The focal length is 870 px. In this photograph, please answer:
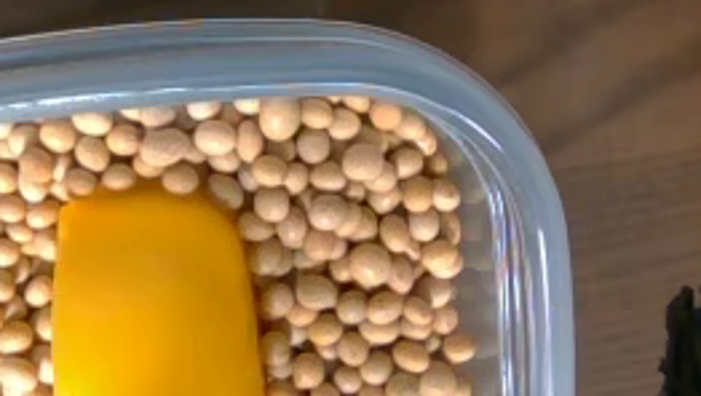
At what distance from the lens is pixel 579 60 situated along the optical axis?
22.4cm

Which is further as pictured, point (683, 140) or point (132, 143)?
point (683, 140)

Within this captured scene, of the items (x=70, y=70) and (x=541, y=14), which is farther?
(x=541, y=14)

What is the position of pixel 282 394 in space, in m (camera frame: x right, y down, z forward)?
(-0.015, 0.039, 0.180)

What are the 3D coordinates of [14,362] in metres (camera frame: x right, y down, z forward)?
(-0.064, 0.032, 0.162)

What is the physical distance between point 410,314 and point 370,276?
1.2 centimetres

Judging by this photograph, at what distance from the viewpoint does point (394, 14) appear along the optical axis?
0.210m

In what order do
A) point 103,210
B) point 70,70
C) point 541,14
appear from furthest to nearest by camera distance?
point 541,14 → point 103,210 → point 70,70

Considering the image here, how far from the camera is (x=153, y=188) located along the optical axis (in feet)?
0.521

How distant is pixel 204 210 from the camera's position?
0.525 ft

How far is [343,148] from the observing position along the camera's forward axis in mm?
160

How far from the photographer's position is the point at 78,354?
0.154 metres

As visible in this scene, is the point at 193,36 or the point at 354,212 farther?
the point at 354,212

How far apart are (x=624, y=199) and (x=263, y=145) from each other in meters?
0.119

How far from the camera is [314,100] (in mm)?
154

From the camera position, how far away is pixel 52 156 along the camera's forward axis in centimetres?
15.3

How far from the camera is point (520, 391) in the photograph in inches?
6.67

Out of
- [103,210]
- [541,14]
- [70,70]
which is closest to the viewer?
[70,70]

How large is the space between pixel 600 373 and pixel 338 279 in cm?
11.4

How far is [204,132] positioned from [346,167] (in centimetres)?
2.6

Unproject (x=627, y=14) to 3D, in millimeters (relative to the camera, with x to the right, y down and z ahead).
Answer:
(66, -45, 222)

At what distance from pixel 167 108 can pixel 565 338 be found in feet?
0.261

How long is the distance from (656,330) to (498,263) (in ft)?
0.353
